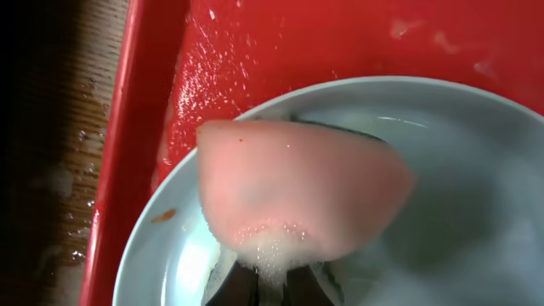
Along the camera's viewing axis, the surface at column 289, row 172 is 8.1 cm out.
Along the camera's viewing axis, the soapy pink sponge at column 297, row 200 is 8.1 cm out.
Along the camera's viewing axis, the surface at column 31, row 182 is 11.4 cm out.
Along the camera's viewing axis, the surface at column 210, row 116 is 10.6 cm out.
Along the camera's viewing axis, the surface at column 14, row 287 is 12.2 cm out.
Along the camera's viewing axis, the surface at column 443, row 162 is 10.1 cm out.
